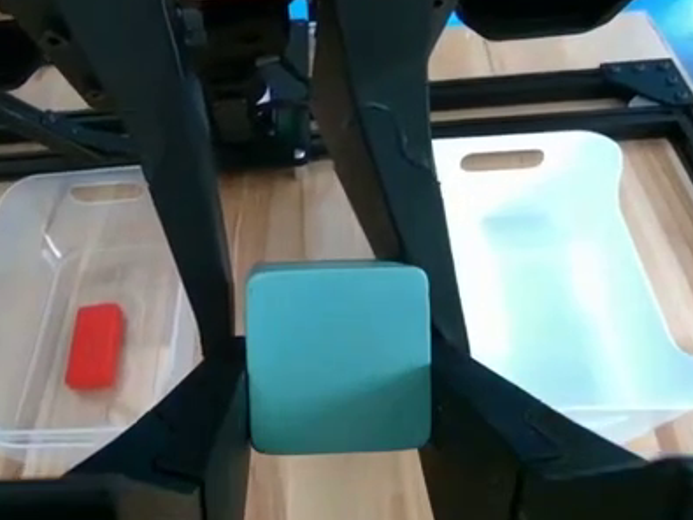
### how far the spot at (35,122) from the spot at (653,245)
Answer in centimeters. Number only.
50.6

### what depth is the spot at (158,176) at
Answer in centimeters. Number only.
10.3

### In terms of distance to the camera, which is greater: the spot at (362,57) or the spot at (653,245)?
spot at (653,245)

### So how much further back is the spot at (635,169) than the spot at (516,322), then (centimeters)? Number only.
8.8

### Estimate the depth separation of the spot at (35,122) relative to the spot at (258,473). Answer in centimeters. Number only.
10.8

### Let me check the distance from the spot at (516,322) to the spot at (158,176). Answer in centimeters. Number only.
35.0

